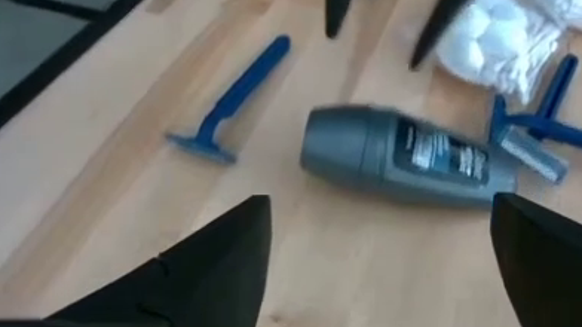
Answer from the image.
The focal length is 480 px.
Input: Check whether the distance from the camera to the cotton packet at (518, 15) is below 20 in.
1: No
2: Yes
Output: 2
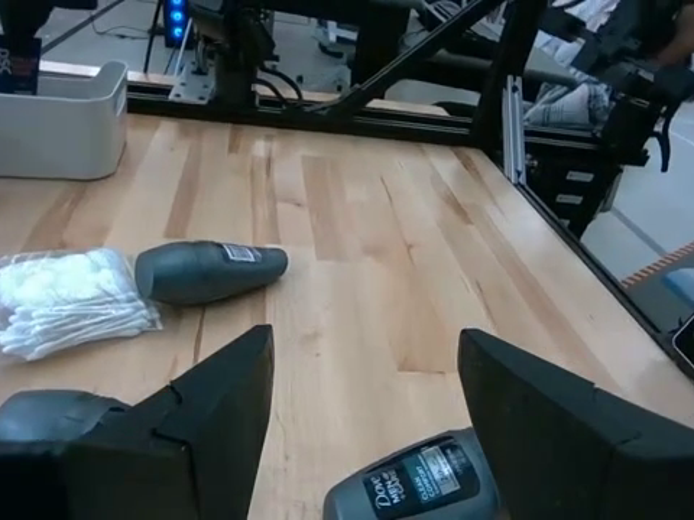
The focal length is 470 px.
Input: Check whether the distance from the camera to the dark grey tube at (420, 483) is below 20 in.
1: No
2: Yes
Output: 2
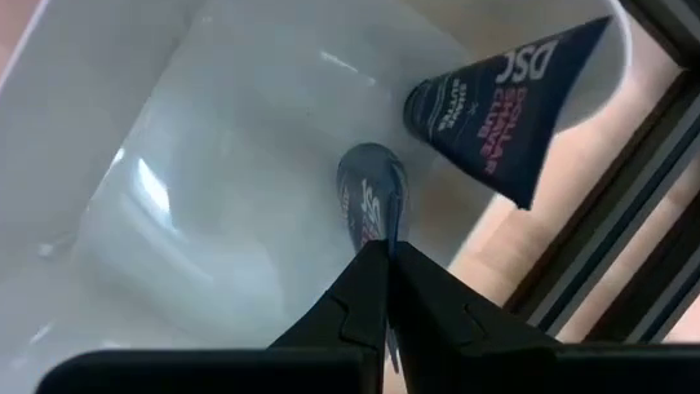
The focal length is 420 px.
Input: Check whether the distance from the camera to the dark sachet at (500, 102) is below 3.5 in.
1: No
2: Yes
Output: 1
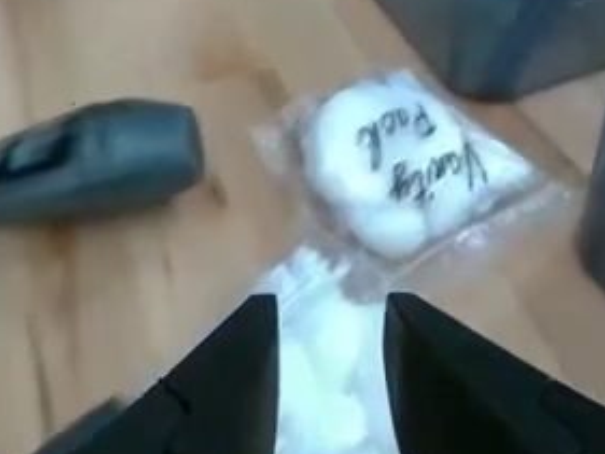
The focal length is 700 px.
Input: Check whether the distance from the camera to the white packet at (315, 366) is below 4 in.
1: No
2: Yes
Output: 1
